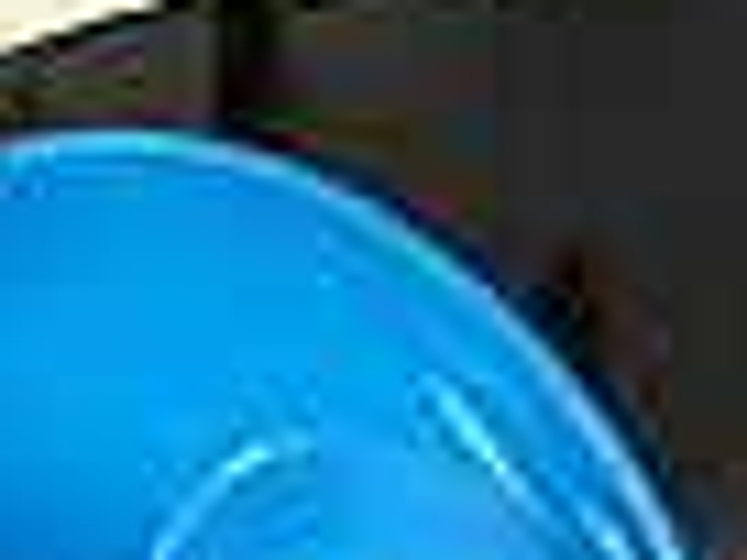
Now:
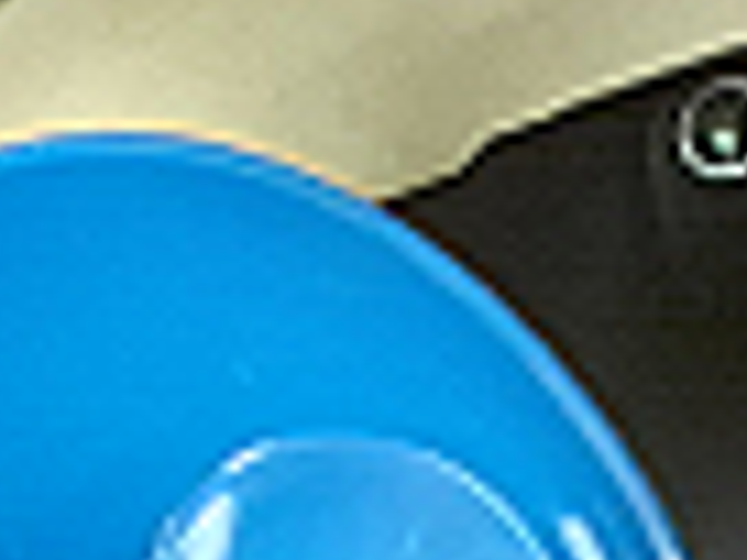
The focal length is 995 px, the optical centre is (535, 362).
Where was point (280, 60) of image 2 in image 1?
out of view
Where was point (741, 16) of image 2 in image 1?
out of view
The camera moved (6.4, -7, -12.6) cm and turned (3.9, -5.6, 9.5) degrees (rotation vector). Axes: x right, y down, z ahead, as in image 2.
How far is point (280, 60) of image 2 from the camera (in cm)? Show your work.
Same point in image 1: out of view, so can't triangulate
Depth: about 106.3 cm
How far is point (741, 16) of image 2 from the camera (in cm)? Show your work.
Same point in image 1: out of view, so can't triangulate
Depth: about 84.9 cm
